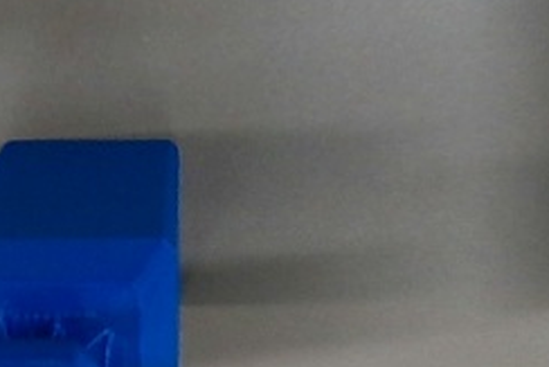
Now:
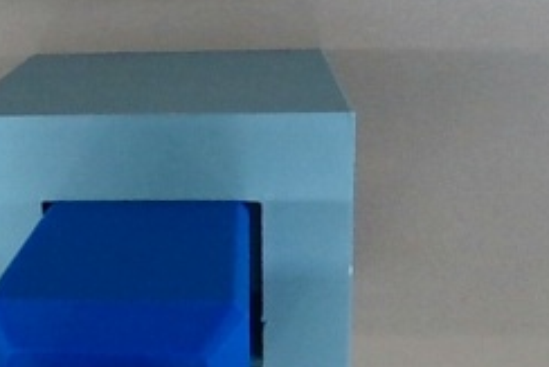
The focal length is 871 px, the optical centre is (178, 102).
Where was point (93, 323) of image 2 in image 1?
moved
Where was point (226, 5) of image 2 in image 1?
out of view
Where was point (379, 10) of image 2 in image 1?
out of view
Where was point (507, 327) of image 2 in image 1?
out of view
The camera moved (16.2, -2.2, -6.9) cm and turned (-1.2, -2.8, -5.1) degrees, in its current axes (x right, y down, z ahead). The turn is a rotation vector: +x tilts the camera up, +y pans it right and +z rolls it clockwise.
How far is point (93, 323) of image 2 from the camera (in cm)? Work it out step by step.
In image 1: it moved, so can't triangulate
Depth ≈ 14.7 cm
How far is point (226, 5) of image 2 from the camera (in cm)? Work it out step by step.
In image 1: out of view, so can't triangulate
Depth ≈ 26.6 cm
